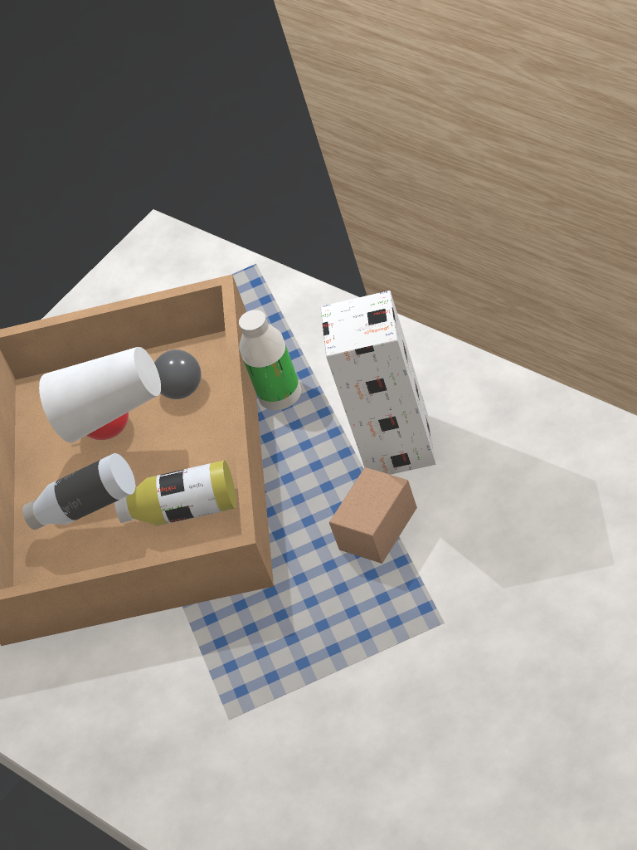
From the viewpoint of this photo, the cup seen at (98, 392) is 7.6 feet away.
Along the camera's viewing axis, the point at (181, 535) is 7.7 feet out.
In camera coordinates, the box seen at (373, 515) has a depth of 7.3 feet.
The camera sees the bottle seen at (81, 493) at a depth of 7.6 feet.
